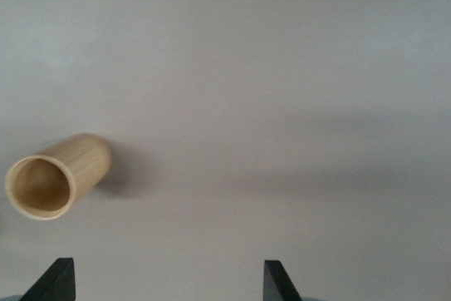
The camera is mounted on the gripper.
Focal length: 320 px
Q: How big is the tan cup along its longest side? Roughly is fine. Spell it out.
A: Fifteen centimetres
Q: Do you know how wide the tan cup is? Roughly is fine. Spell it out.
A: Eight centimetres
